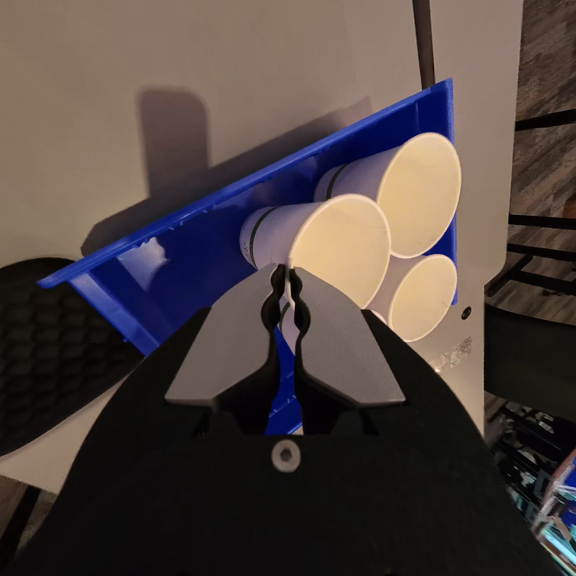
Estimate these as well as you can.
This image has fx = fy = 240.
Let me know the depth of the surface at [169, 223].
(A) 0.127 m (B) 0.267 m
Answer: (A) 0.127 m
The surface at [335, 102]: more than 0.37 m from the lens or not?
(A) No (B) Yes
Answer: (A) No
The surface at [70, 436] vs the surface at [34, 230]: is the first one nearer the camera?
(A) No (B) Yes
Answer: (A) No
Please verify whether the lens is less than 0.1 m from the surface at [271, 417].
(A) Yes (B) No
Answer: (B) No
